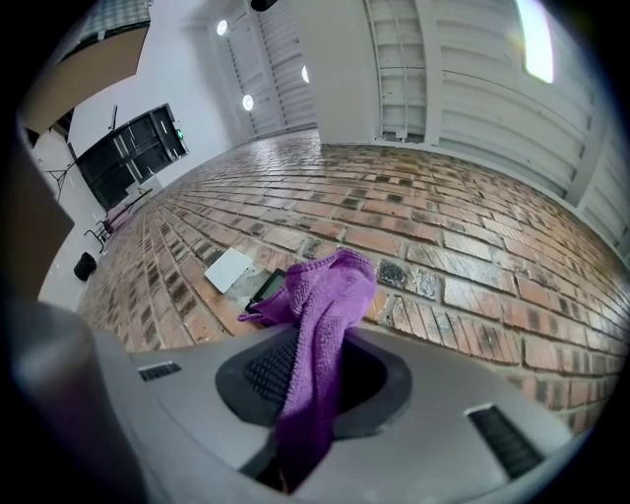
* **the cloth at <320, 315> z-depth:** 0.09 m
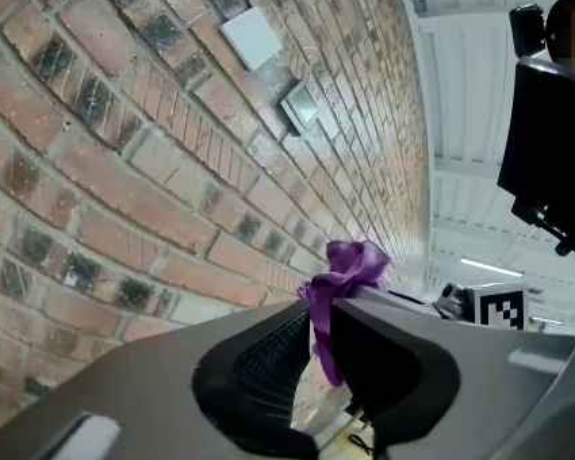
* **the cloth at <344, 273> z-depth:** 0.23 m
